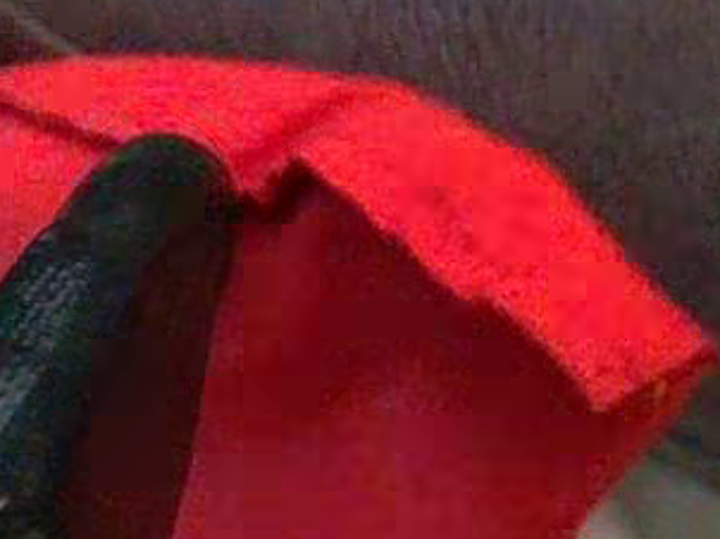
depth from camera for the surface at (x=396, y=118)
11.0 cm
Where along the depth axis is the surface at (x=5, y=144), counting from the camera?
13.4 cm
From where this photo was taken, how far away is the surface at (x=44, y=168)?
12.7 cm
